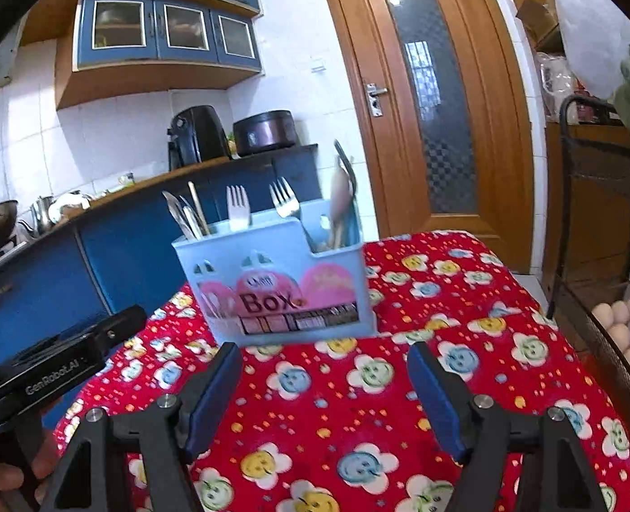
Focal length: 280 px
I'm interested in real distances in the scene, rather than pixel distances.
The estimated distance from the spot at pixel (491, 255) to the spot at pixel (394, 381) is 27.0 centimetres.
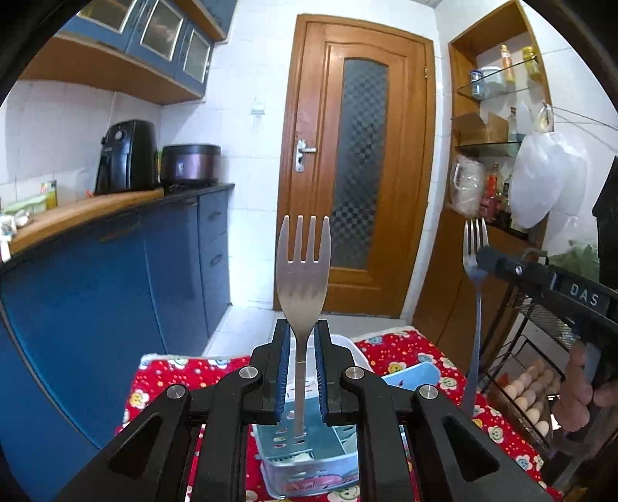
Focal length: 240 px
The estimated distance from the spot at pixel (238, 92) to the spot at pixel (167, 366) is 136.3 centimetres.
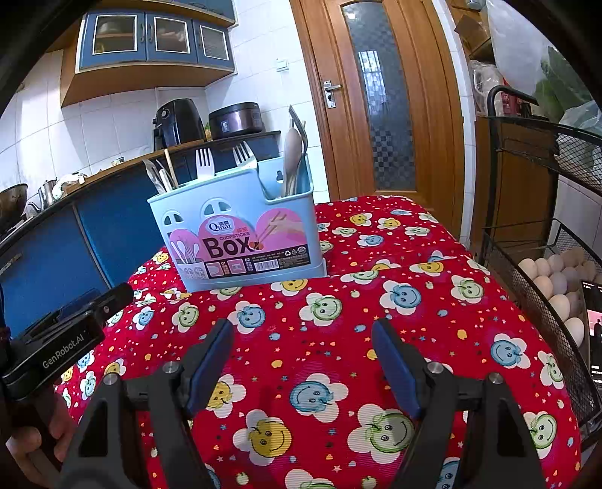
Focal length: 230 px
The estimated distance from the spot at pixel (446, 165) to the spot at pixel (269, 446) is 144.4 centimetres.
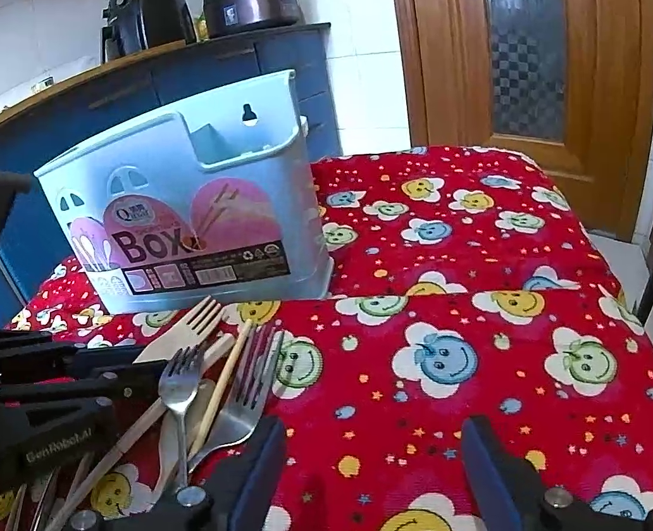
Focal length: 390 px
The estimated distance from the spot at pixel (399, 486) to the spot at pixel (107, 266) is 23.8 centimetres.
